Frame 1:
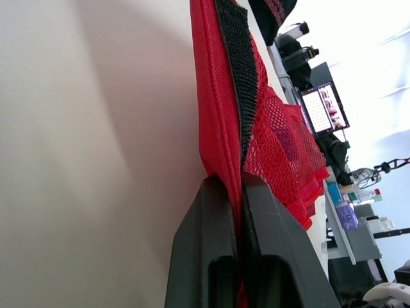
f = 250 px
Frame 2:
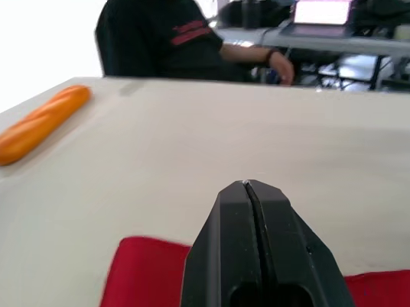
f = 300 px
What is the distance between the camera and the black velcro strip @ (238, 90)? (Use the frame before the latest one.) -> 8.7 cm.
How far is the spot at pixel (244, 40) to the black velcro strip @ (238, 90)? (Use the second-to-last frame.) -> 2.7 cm.
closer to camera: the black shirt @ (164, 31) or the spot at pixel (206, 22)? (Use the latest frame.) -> The black shirt @ (164, 31).
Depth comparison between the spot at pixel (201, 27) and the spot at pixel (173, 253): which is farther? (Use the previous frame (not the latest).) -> The spot at pixel (201, 27).
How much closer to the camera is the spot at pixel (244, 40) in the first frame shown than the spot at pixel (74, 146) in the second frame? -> 33.5 cm.
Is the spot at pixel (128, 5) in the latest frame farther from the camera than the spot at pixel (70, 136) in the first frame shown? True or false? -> True.
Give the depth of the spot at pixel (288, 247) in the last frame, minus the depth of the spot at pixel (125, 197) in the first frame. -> -3.0 cm.
